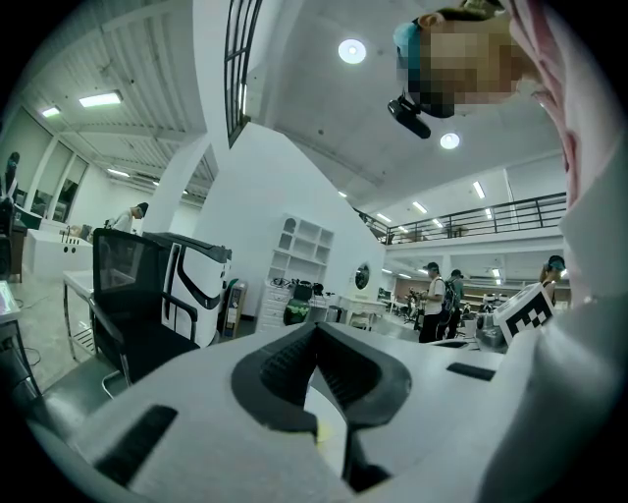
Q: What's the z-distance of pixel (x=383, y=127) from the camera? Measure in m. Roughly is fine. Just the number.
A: 3.68
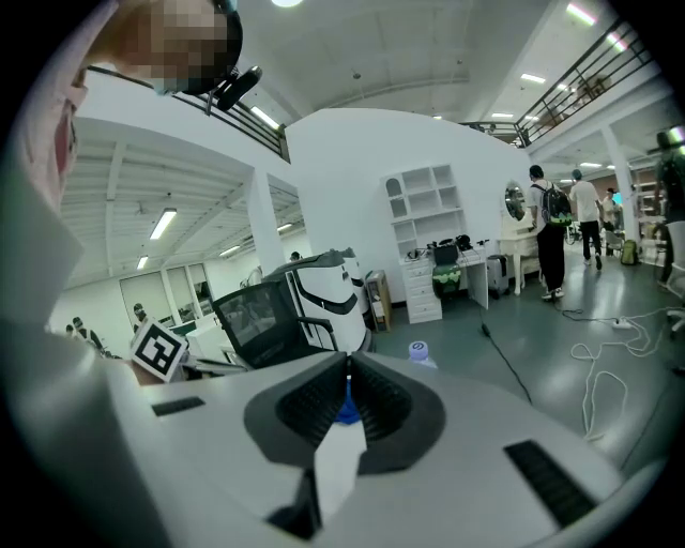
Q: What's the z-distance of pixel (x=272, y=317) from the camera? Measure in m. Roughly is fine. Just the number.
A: 1.05
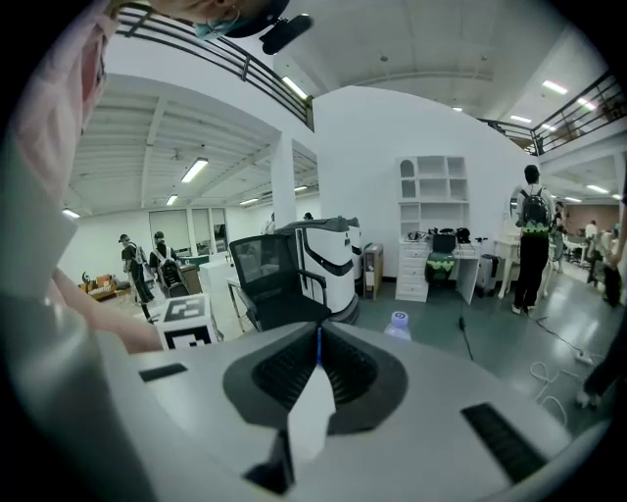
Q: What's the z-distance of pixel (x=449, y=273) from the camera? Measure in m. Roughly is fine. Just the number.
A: 1.29
